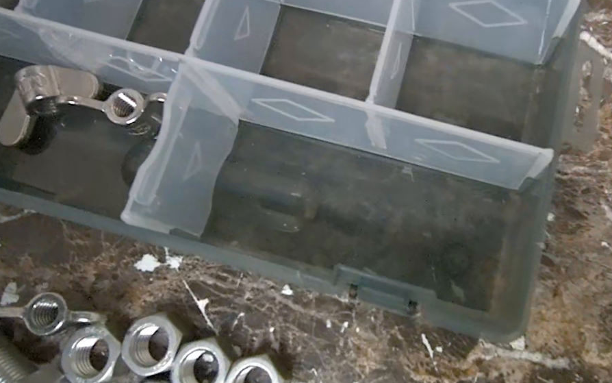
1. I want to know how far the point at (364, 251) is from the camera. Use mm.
I'd say 221 millimeters.
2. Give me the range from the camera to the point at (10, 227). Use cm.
The depth is 26.9 centimeters.
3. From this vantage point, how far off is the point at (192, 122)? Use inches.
I'd estimate 8.2 inches.
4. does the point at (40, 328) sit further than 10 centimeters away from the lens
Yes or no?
Yes.
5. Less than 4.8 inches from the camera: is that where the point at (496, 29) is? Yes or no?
No.
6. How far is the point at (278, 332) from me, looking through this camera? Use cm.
Looks like 22.4 centimeters.
